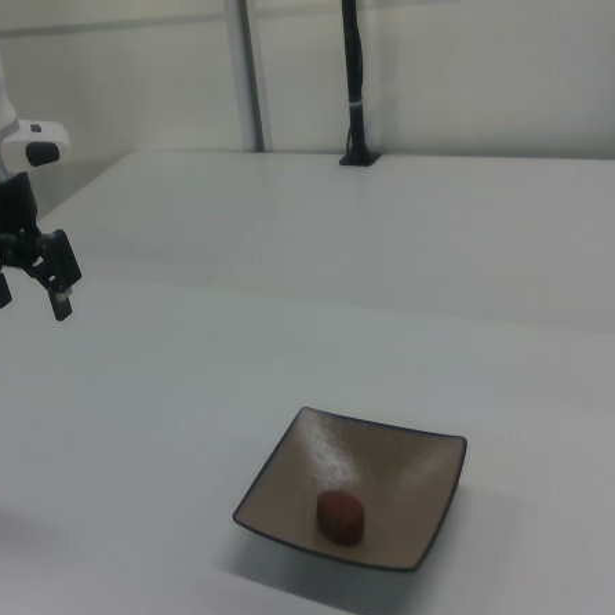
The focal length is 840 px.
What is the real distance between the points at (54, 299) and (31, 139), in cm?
17.4
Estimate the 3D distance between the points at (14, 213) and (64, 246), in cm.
6.0
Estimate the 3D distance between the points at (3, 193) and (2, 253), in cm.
8.6
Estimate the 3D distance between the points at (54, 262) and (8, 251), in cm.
5.5
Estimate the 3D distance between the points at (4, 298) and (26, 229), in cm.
13.1
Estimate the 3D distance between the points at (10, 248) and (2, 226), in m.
0.033
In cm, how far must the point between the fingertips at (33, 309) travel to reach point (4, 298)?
4.4
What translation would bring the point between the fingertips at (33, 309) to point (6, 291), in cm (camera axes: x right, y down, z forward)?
-3.5, -2.1, 2.0
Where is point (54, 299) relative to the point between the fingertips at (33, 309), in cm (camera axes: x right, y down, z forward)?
3.1, -0.9, -4.8
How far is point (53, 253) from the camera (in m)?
0.855
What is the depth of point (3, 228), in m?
0.850
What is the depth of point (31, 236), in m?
0.872
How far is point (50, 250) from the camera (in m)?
0.853
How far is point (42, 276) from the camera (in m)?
0.884
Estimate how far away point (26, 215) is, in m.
0.860
